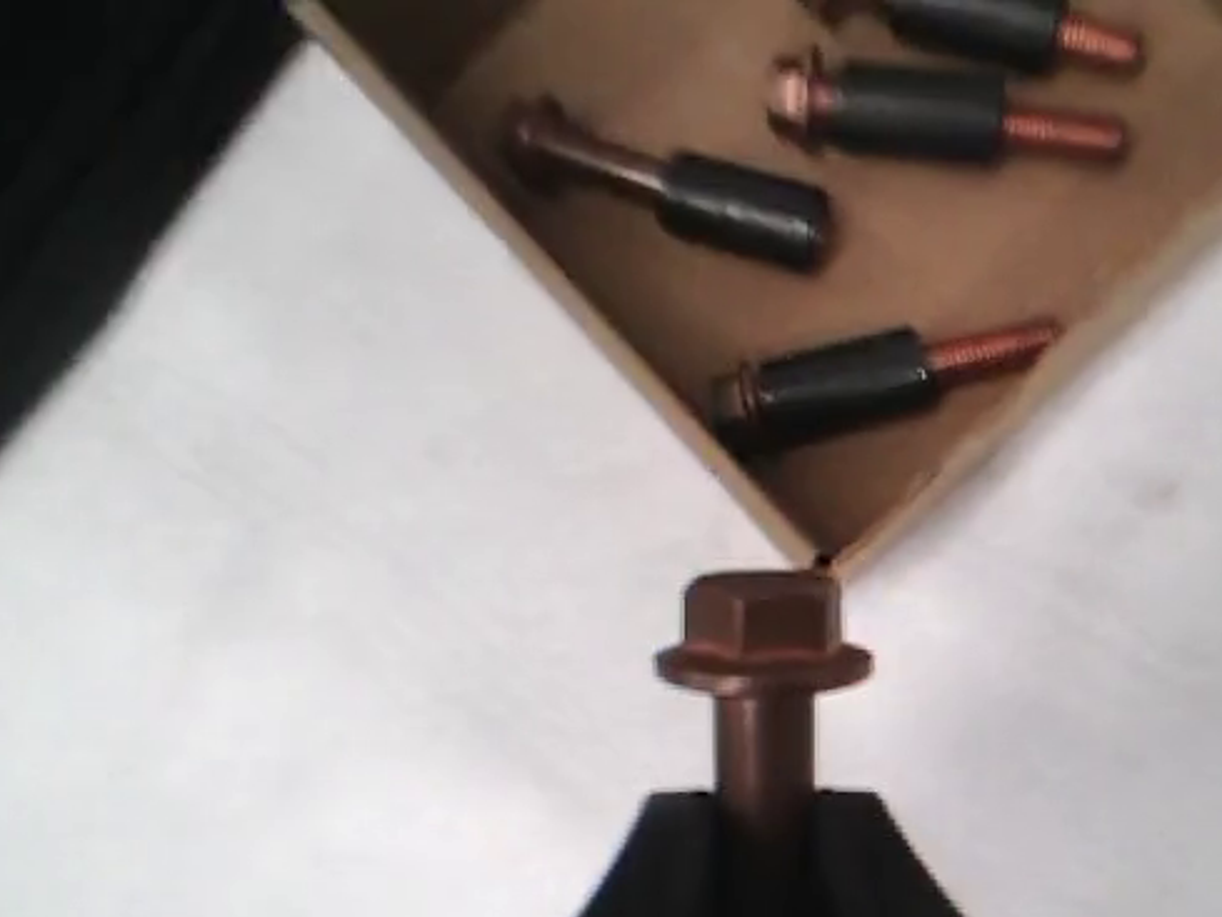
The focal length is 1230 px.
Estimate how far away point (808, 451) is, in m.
0.323
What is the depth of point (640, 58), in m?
0.338
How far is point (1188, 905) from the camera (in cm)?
29.8
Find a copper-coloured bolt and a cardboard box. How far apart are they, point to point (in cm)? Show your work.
Copper-coloured bolt: pixel (855, 106), depth ≈ 31.6 cm
Cardboard box: pixel (950, 251), depth ≈ 32.1 cm
Offset in the image plane ≈ 4.4 cm
Depth offset = 32.1 - 31.6 = 0.5 cm
Total distance = √(offset in the image plane² + depth offset²) = √(4.4² + 0.5²) = 4.4 cm
